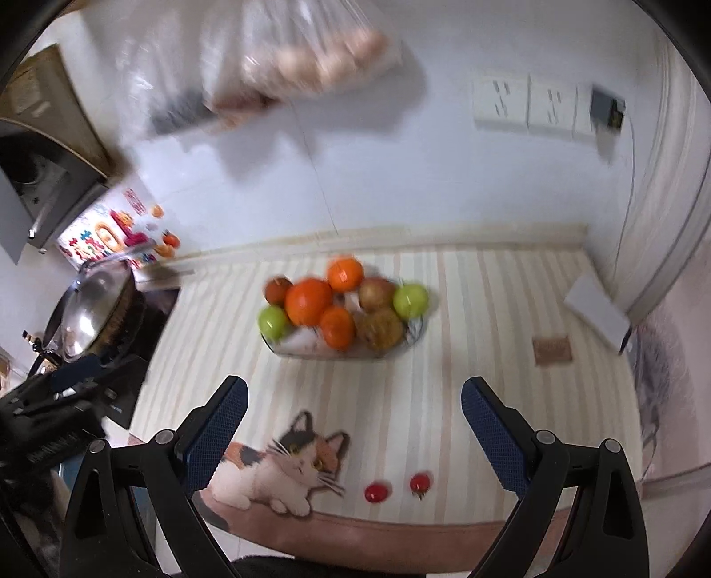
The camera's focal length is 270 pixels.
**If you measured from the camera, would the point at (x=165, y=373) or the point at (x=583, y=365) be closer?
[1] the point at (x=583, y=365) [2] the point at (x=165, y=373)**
1

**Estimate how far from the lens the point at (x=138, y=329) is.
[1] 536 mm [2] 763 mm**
1

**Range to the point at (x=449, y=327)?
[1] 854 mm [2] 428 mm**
2

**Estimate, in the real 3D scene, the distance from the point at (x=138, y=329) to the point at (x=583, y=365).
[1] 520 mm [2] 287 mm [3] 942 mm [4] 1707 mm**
3

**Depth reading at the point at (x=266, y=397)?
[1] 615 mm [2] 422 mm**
2

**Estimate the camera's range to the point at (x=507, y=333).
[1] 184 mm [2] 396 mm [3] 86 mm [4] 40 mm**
2

